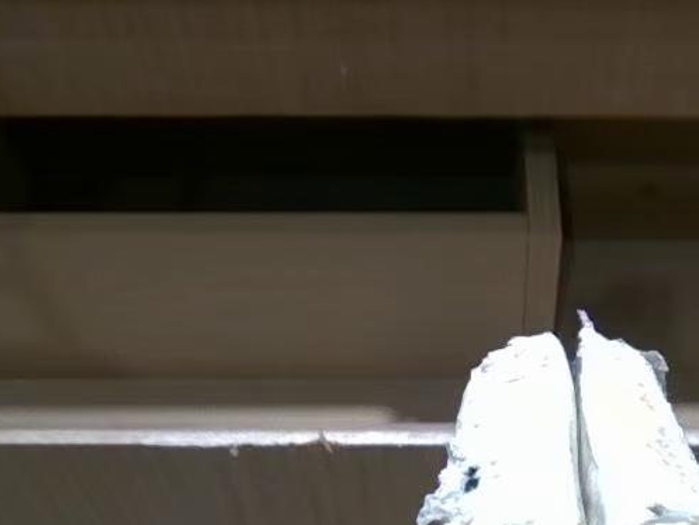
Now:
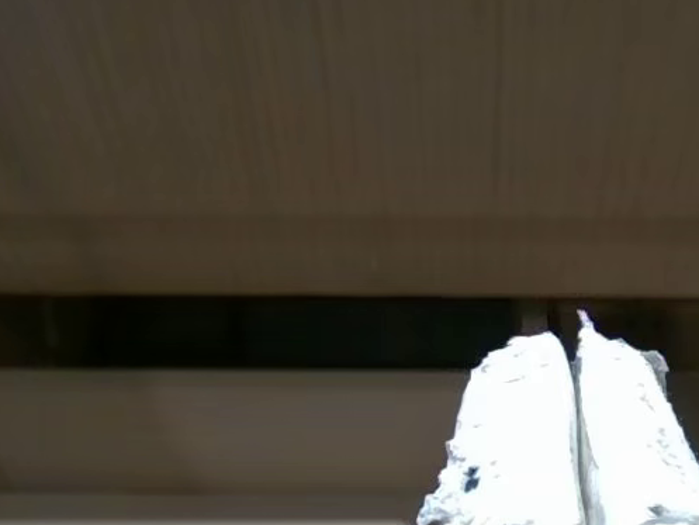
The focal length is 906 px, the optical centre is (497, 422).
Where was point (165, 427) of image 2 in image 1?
[94, 289]
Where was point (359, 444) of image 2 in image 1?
[329, 310]
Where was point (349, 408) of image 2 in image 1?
[315, 262]
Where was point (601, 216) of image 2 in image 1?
out of view
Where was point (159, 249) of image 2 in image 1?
[70, 49]
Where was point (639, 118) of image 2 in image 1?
out of view
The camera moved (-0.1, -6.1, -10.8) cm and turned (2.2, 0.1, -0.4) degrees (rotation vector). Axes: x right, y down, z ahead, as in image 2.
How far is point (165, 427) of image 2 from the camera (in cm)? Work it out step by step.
Same point in image 1: (94, 289)
Lens distortion: small
Without the rotation = (94, 289) rotated by (-2.2, -0.1, 0.4) degrees = (95, 321)
Disparity in y = 321 - 427 = -106 px
Pixels from centre = 321 - 422 = -101 px
Depth = (focal length · move down - pixels from centre · move ahead) / disparity = (906 · (-6.1) - (-101) · (-10.8)) / (-106) = (-5526.6 - 1090.8) / (-106) = -6617.4 / (-106) = 62.4 cm
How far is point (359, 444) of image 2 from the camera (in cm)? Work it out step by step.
Same point in image 1: (329, 310)
Lens distortion: small
Without the rotation = (329, 310) rotated by (-2.2, -0.1, 0.4) degrees = (329, 344)
Disparity in y = 344 - 444 = -100 px
Pixels from centre = 344 - 422 = -78 px
Depth = (focal length · move down - pixels from centre · move ahead) / disparity = (906 · (-6.1) - (-78) · (-10.8)) / (-100) = (-5526.6 - 842.4) / (-100) = -6369 / (-100) = 63.7 cm
